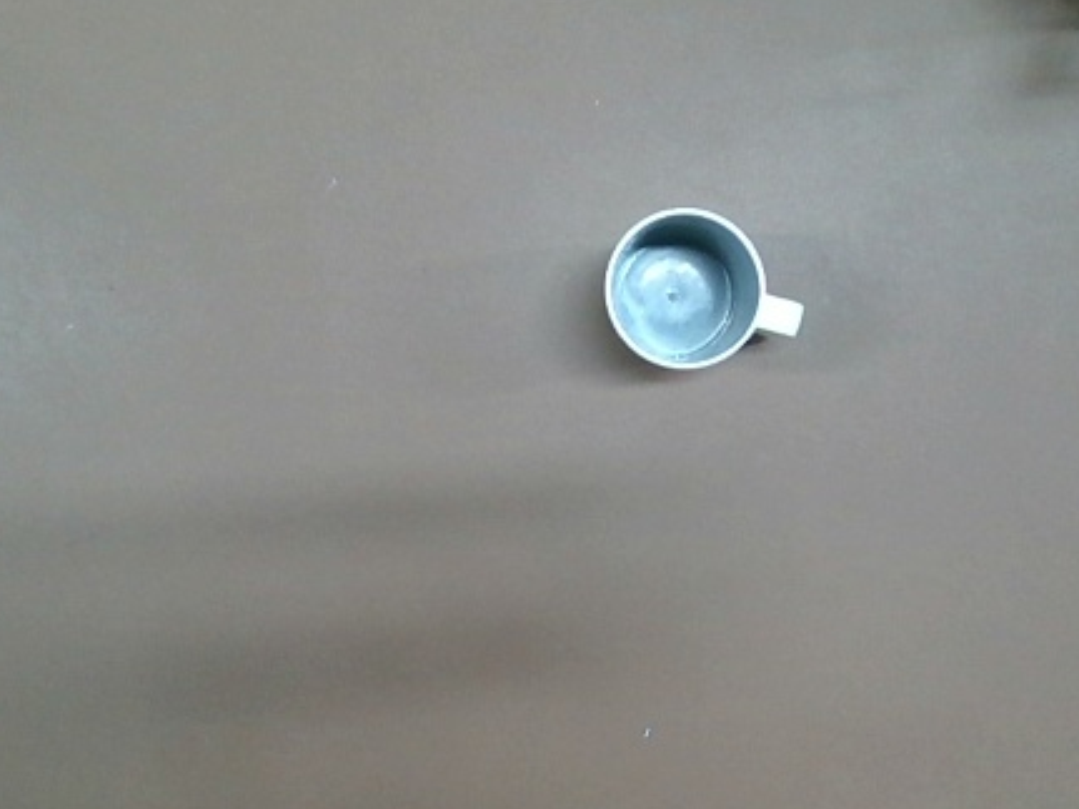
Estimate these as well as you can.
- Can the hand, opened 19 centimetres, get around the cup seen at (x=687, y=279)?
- yes
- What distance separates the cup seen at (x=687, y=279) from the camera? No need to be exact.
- 58 centimetres
